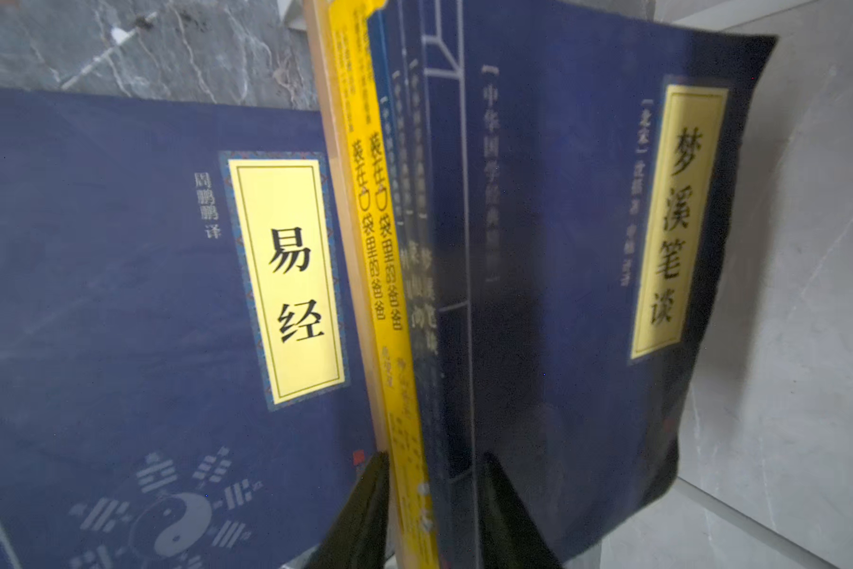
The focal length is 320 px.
To bring the tool in line with the yellow title label at x=693, y=105, nudge it right.
The vertical component of the yellow title label at x=693, y=105's offset from the gripper axis, in the wrist image, is 9.0 cm up.
In the pointing direction, the distance still to close between the jaws and the yellow title label at x=693, y=105 is 6.0 cm.
